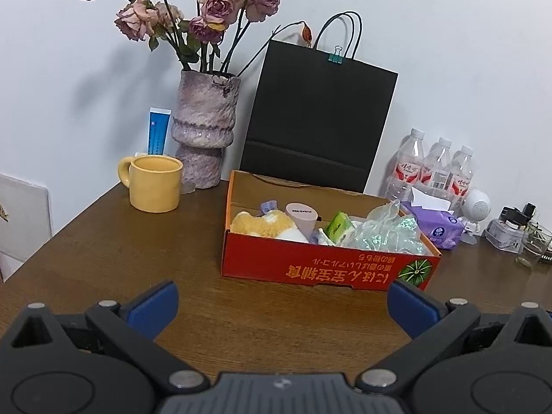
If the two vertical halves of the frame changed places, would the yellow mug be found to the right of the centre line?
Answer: Yes.
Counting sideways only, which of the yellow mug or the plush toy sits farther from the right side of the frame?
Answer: The yellow mug.
